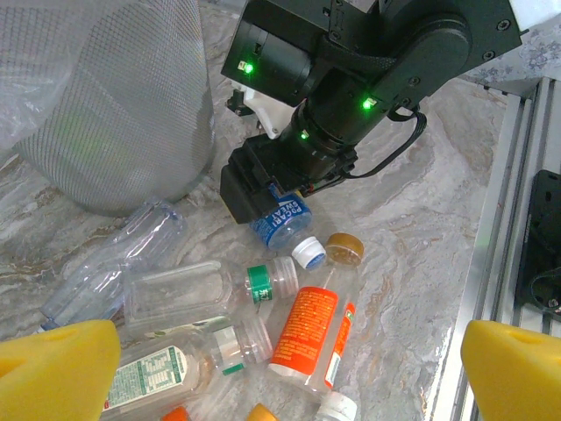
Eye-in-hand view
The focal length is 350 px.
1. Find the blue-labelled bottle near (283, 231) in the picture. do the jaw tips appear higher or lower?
The jaw tips are lower in the picture.
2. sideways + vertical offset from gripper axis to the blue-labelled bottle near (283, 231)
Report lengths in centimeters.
It's 0.5 cm left and 10.1 cm down in the gripper's frame.
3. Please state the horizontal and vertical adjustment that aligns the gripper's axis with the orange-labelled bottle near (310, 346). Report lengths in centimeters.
Go 1.9 cm right and 15.4 cm down.
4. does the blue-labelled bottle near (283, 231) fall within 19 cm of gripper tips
no
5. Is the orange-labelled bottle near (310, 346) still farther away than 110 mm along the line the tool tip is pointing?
yes
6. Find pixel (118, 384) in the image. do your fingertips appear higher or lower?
In the image, the fingertips appear higher than pixel (118, 384).
